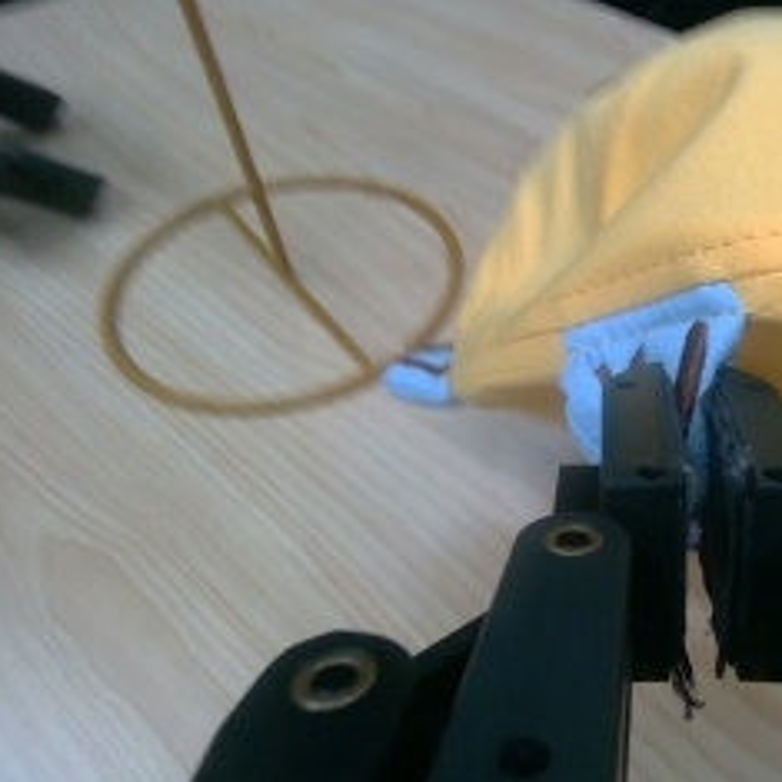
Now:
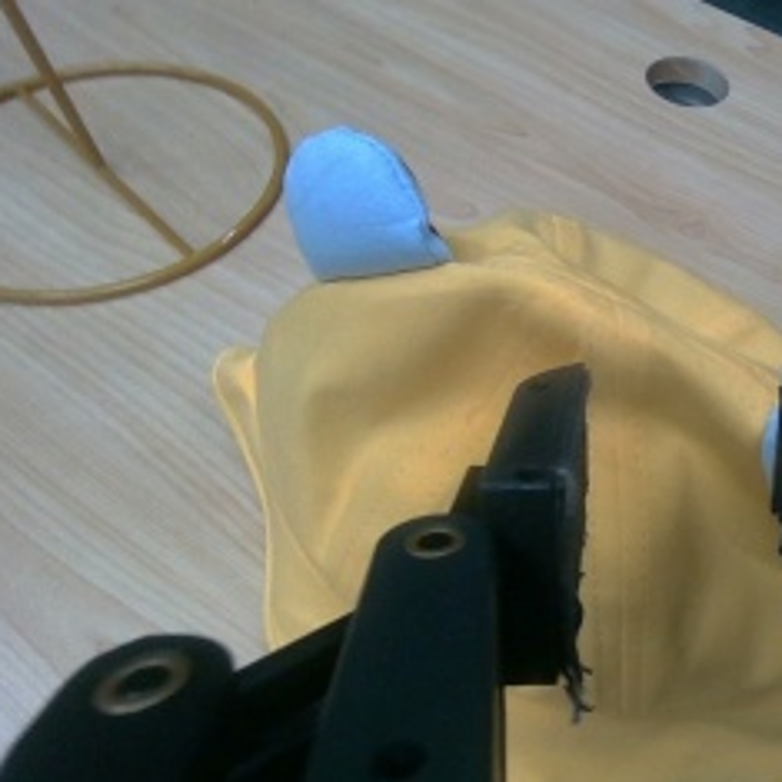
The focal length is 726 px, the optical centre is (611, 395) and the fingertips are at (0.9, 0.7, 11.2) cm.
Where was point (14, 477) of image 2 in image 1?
[195, 598]
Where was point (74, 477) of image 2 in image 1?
[250, 601]
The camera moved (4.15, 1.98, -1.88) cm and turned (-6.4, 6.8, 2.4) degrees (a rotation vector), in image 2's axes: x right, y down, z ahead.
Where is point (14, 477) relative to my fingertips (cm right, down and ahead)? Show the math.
Match in image 1: (195, 598)
Lens distortion: small
With the camera's turn undone = (195, 598) rotated by (6.4, -6.8, -2.4) degrees = (93, 545)
Shift in x = 93 - 14 = 79 px
Pixels from centre = 93 - 611 = -518 px
Depth = (focal length * move right - pixels from centre * move ahead) / shift = (726 * 4.15 - (-518) * (-1.88)) / 79 = (3012.9 - 973.84) / 79 = 2039.06 / 79 = 25.8 cm
Right of the camera: about -21.4 cm
Down from the camera: about 3.0 cm
Offset = (right, down, depth) - fingertips = (-21.4, 3.0, 25.8) - (0.9, 0.7, 11.2) = (-22.3, 2.3, 14.6) cm
Between the fingers? no
